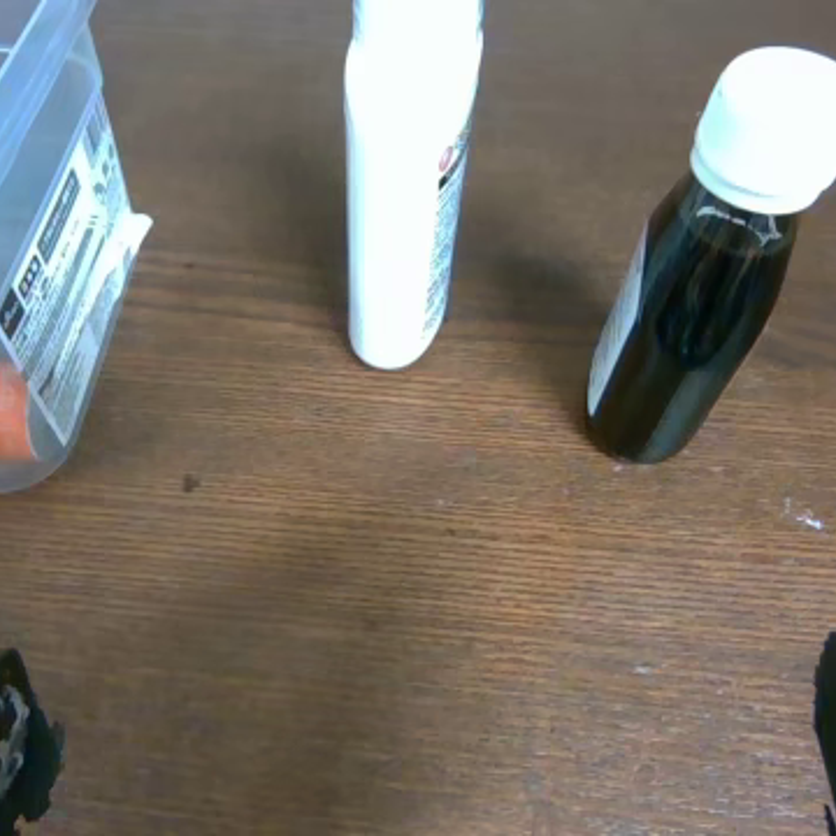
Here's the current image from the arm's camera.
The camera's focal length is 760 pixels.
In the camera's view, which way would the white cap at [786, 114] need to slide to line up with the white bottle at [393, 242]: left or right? left
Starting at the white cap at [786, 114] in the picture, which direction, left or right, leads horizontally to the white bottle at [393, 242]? left
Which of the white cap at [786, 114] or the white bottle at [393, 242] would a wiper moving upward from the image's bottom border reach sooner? the white bottle
